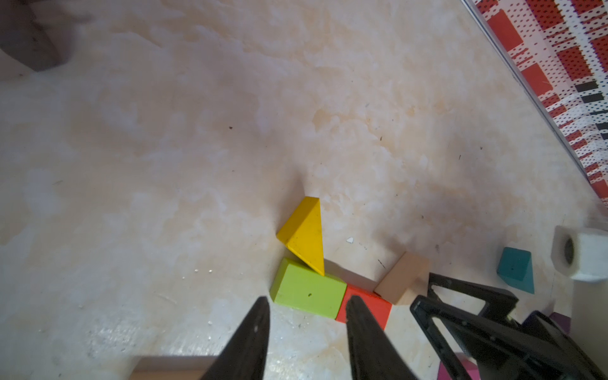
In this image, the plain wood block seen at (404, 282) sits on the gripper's right.
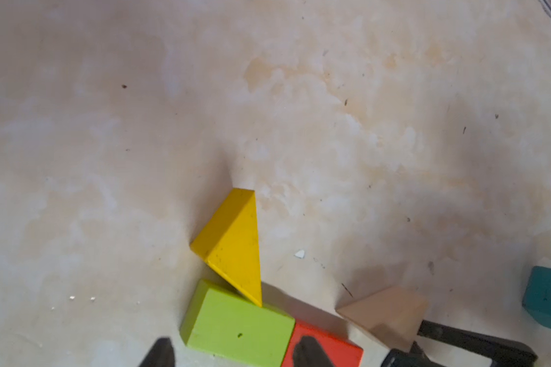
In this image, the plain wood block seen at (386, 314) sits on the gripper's right.
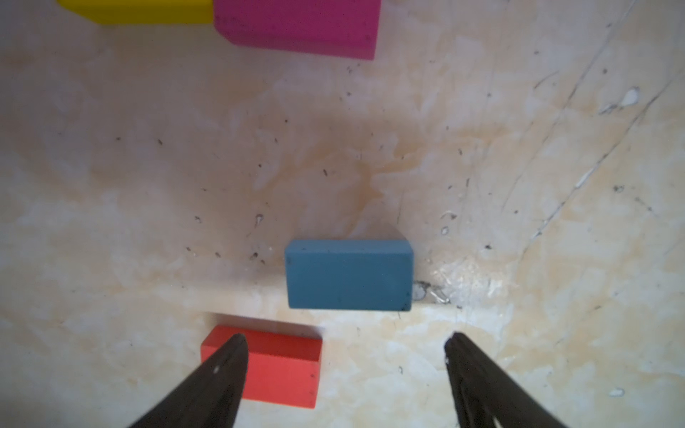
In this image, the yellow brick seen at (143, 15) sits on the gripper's left.
